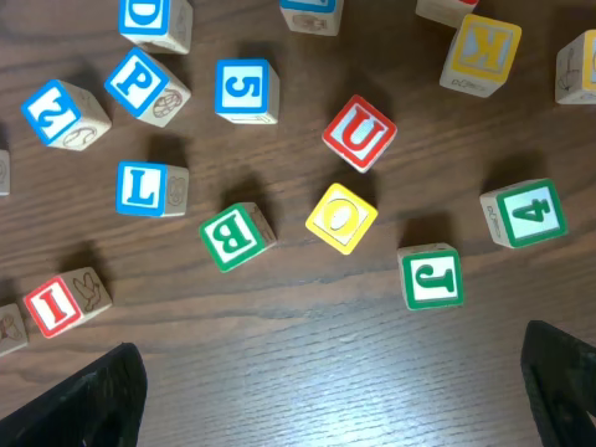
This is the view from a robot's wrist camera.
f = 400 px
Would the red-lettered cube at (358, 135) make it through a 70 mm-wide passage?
yes
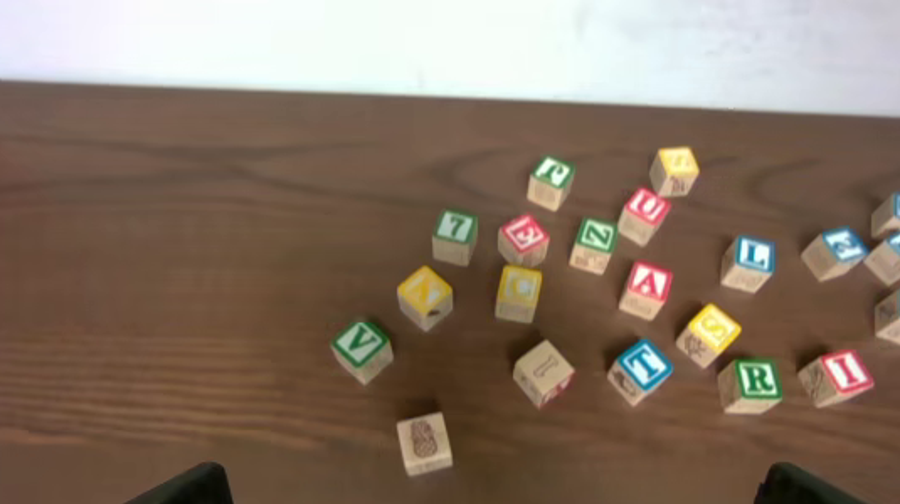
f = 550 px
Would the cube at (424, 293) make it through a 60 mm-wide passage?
yes
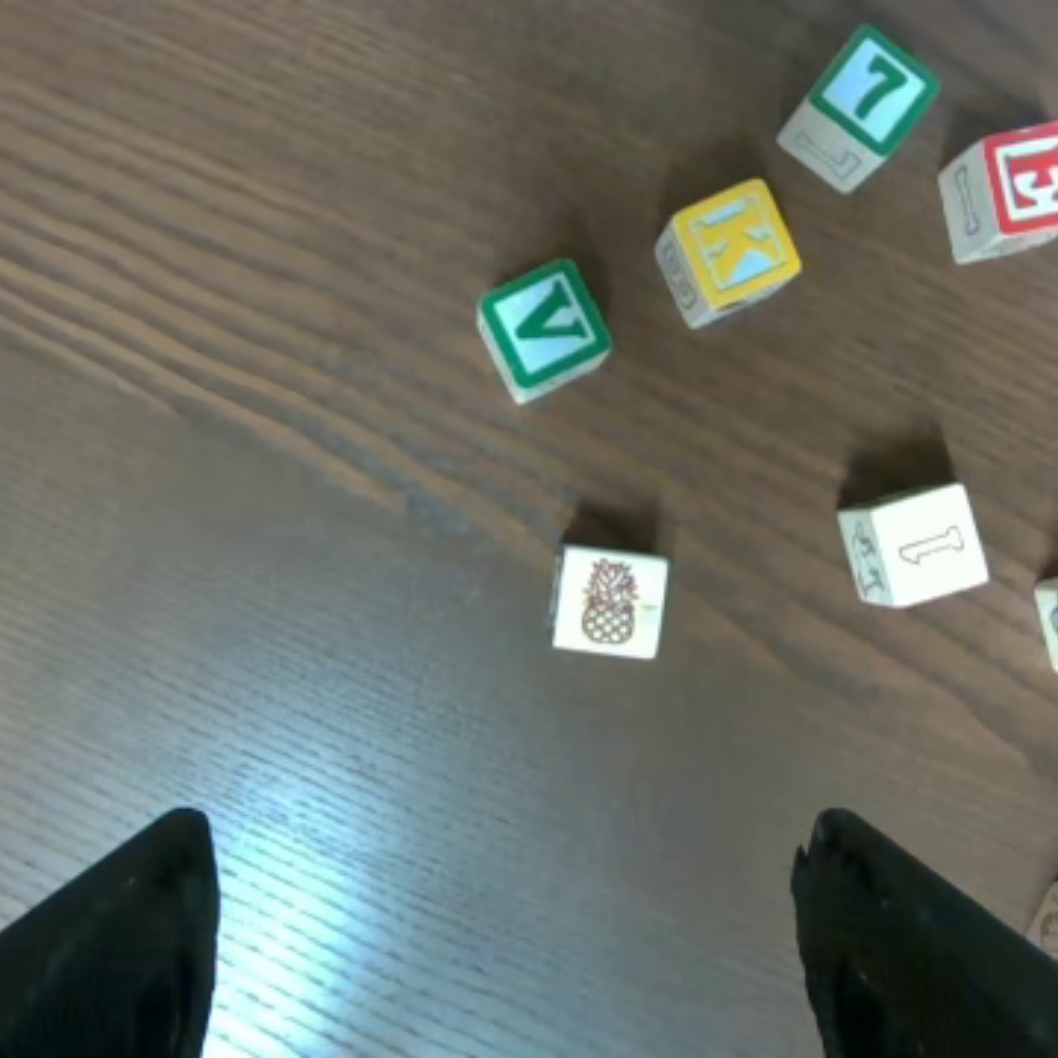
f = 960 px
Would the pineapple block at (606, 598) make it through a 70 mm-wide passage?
yes
